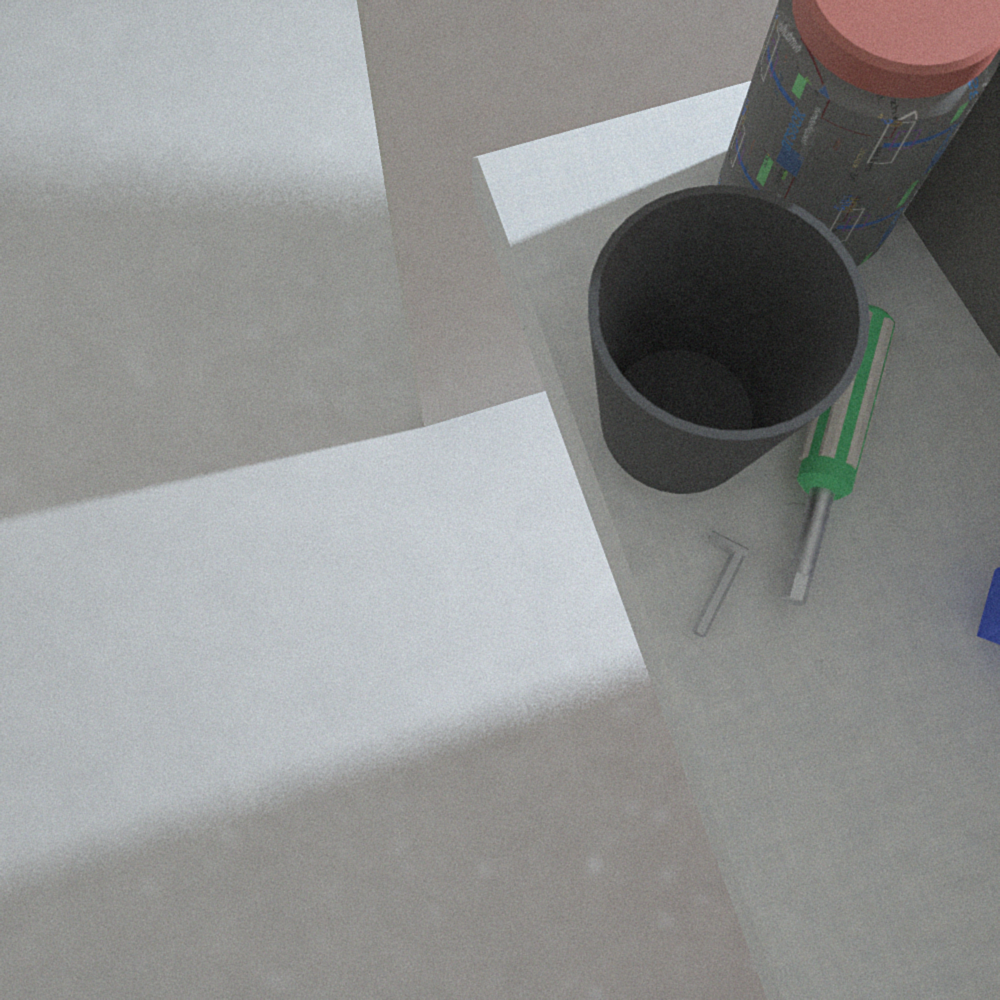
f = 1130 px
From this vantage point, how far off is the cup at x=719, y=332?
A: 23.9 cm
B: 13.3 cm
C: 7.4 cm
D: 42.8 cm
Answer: D: 42.8 cm
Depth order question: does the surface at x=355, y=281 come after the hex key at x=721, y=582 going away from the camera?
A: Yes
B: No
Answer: A: Yes
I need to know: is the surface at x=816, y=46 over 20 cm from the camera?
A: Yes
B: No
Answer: A: Yes
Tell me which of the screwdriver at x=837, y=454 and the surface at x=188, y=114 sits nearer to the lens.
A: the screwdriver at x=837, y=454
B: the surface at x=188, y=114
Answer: A: the screwdriver at x=837, y=454
